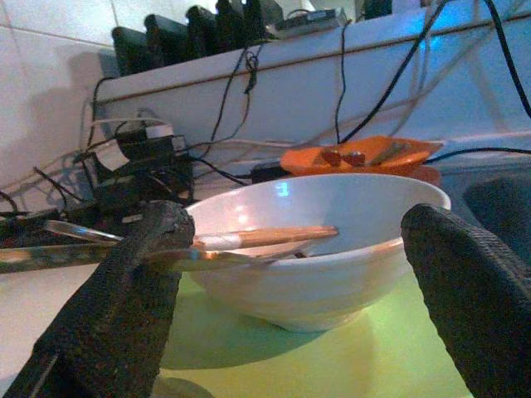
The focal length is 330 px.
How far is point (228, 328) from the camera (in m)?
0.189
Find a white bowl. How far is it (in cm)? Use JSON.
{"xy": [316, 293], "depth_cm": 13.3}
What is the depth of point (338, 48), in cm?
52.4
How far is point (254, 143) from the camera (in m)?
0.619
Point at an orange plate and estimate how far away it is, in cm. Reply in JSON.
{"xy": [408, 161], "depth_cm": 36.2}
